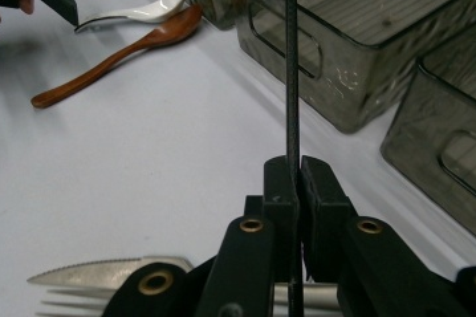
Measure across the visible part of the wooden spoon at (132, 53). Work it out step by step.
Actual size ≈ 17.6 cm
Edges: (37, 108), (201, 14)
Size in pixels = √((201 - 37)² + (108 - 14)²) = 189 px
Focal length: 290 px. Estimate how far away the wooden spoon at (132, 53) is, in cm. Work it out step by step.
Distance from the camera = focal length · actual size / size in pixels = 290 · 17.6 / 189 = 27.0 cm
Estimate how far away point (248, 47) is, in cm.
26.3
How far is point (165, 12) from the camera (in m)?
0.301
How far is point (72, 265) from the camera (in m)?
0.179
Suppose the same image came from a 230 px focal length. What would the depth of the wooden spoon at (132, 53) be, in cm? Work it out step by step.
Distance from the camera = focal length · actual size / size in pixels = 230 · 17.6 / 189 = 21.4 cm
